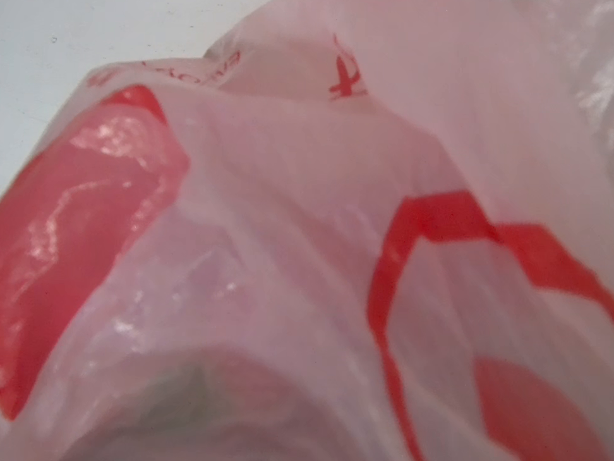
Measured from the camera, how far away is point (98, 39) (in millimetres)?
240

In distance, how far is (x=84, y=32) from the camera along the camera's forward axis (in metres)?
0.244

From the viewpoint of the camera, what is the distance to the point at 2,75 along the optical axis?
10.11 inches

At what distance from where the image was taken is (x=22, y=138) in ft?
0.803

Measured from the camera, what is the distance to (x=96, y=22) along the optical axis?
0.242 meters

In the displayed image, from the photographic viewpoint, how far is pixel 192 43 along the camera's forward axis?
8.65 inches

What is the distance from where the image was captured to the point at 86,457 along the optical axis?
0.091 meters

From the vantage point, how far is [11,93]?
25.3 cm
